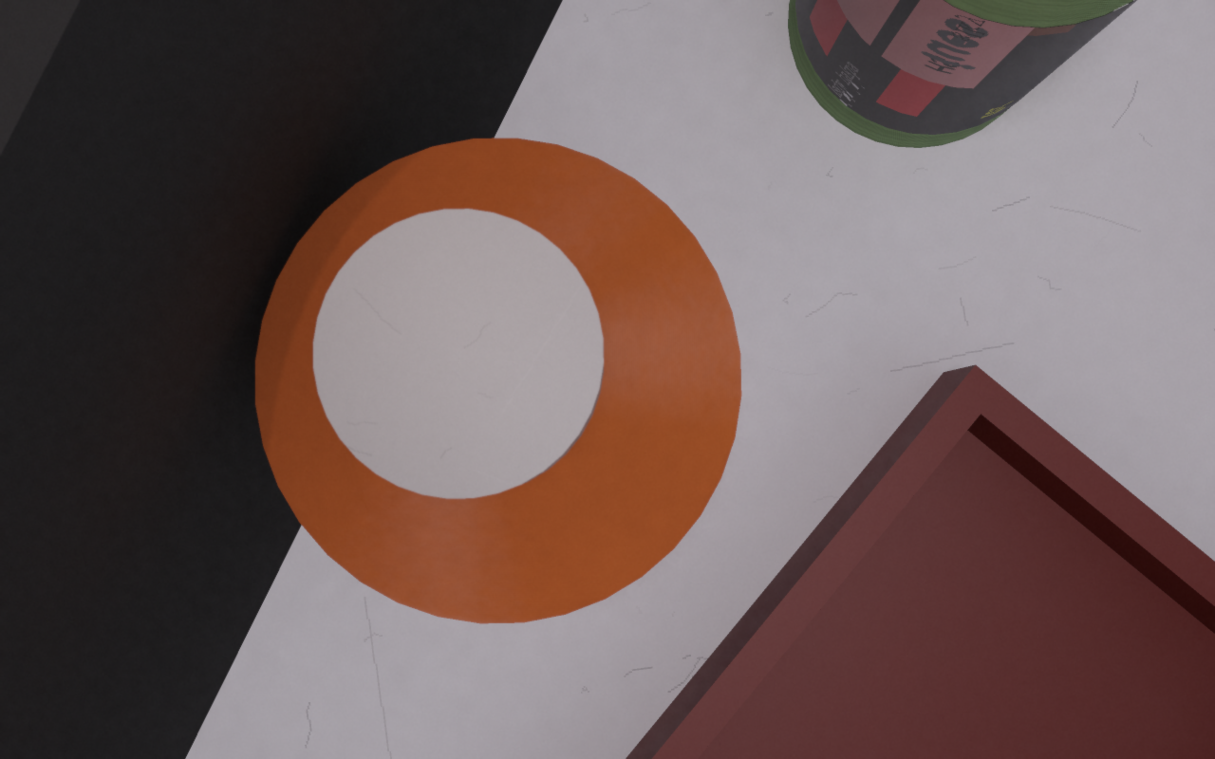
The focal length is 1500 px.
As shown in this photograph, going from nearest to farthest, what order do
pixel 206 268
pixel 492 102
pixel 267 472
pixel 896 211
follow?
pixel 206 268
pixel 267 472
pixel 492 102
pixel 896 211

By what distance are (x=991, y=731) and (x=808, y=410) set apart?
0.08m

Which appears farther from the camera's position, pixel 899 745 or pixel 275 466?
pixel 899 745

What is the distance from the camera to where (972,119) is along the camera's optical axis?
0.32 m

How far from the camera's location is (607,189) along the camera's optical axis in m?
0.20

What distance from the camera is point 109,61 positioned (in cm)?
13.3

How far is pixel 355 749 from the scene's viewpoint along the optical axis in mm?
337

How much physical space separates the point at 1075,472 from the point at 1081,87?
3.67 inches

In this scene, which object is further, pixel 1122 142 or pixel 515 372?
pixel 1122 142

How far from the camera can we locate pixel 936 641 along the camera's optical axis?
0.34m

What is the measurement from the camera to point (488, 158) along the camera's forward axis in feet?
0.67

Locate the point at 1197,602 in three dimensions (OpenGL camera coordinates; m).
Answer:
(0.125, -0.047, -0.319)

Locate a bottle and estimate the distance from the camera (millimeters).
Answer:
(497, 380), 155 millimeters

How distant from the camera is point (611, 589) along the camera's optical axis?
0.685 feet

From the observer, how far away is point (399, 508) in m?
0.19

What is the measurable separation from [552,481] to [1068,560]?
19.3 centimetres

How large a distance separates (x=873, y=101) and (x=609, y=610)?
12.6 centimetres

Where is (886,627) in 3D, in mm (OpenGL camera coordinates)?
(62, -55, -336)
